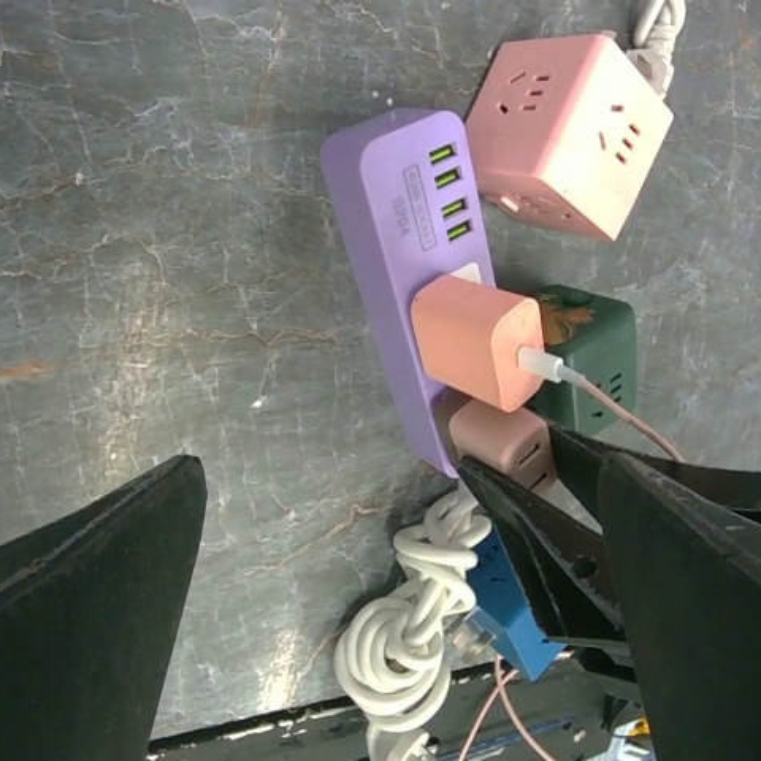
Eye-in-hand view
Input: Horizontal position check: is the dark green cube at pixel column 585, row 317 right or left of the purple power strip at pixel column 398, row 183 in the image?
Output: right
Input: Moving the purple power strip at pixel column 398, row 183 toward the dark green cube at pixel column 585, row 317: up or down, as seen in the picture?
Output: down
